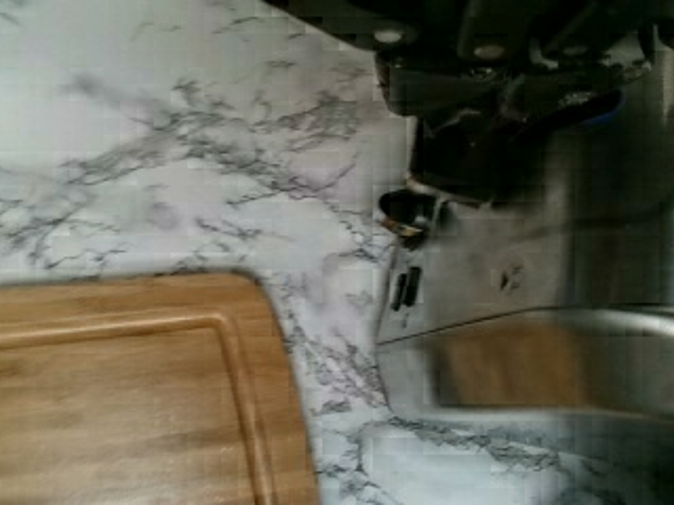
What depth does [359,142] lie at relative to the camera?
32.8cm

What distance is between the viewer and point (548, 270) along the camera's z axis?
16.2cm

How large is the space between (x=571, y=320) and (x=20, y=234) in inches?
9.37

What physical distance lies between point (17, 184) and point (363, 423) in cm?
19.0

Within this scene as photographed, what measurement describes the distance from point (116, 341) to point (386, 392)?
4.49 inches

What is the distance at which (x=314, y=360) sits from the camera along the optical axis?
11.87 inches

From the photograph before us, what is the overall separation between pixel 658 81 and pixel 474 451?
205 mm

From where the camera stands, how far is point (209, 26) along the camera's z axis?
1.069 ft

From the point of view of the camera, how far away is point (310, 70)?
0.331 metres

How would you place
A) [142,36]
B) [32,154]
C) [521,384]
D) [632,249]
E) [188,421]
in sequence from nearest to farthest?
[632,249] < [521,384] < [188,421] < [32,154] < [142,36]

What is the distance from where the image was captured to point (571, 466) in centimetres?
31.3

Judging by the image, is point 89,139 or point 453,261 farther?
point 89,139

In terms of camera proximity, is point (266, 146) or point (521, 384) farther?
point (266, 146)

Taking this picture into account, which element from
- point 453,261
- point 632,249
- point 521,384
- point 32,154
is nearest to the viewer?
point 632,249

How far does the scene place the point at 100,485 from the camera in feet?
0.842

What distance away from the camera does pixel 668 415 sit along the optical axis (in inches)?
5.54

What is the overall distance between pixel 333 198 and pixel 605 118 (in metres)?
0.174

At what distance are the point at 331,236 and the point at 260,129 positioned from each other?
6.4cm

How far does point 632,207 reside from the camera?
0.150 metres

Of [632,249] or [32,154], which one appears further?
[32,154]

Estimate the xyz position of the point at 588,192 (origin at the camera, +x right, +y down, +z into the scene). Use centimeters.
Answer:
(6.1, -1.5, 15.8)

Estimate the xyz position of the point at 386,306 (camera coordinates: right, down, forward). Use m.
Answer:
(0.022, 0.023, 0.282)

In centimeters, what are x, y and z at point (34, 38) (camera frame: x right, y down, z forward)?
(-14.3, -10.1, 30.8)
